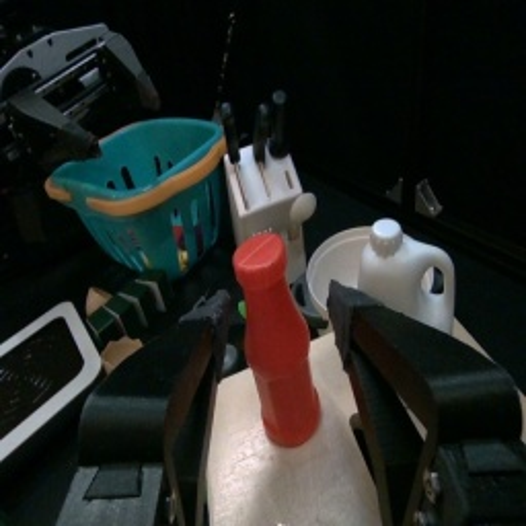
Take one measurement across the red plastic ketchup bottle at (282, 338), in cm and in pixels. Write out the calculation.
Real size ≈ 2.6 cm
Edge pixels: (246, 344), (309, 335)
Size in the image = √((309 − 246)² + (344 − 335)²) = 64 px
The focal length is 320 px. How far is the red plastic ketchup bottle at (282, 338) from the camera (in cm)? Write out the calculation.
Depth = focal length × real size / size in the image = 320 × 2.6 / 64 = 13.0 cm
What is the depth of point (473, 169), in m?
0.35
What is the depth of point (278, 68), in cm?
59.2
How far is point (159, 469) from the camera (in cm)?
7.0
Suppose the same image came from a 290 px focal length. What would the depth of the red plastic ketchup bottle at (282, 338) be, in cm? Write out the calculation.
Depth = focal length × real size / size in the image = 290 × 2.6 / 64 = 11.8 cm
